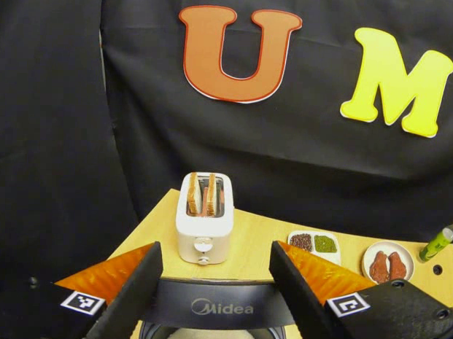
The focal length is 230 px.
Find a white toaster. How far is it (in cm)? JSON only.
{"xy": [202, 227], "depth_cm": 39.8}
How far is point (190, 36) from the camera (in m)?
0.538
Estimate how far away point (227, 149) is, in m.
0.658
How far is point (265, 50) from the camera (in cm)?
51.9
